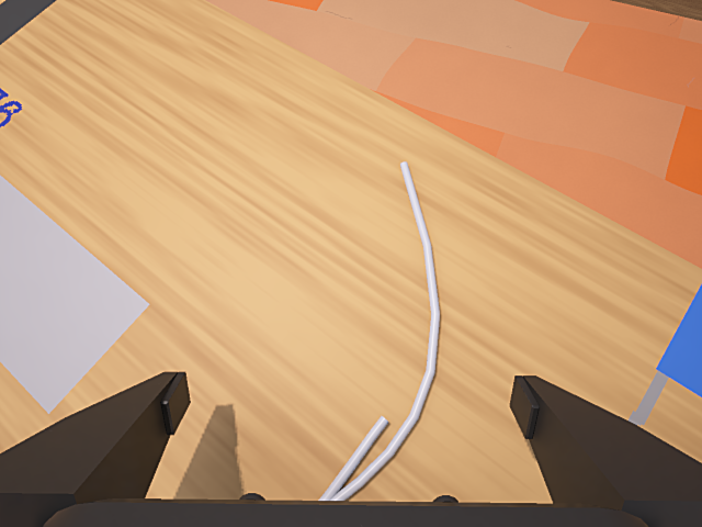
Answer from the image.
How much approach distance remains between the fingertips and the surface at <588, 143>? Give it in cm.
8.0 centimeters
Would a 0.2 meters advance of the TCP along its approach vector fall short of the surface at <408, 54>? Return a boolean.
false
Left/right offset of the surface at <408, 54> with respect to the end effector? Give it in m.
right: 0.027 meters
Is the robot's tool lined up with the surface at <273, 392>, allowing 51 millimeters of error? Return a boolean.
true
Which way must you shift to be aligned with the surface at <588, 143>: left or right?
right
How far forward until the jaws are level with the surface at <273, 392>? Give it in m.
0.016 meters
